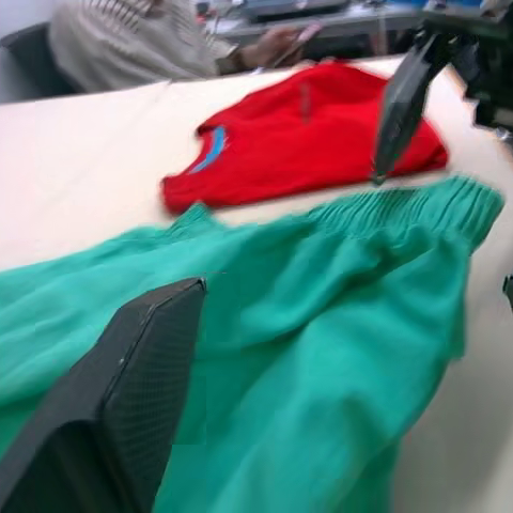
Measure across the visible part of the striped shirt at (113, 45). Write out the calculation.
Real span: about 37.0 cm
Endpoints: (50, 45), (230, 45)
Apparent span = 230 - 50 = 180 px
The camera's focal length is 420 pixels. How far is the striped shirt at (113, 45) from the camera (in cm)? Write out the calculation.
Depth = focal length * real span / apparent span = 420 * 37.0 / 180 = 86.3 cm
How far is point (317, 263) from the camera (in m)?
0.17
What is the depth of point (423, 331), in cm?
13.7
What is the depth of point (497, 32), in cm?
16.8
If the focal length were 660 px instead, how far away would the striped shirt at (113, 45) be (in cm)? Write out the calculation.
Depth = focal length * real span / apparent span = 660 * 37.0 / 180 = 135.7 cm
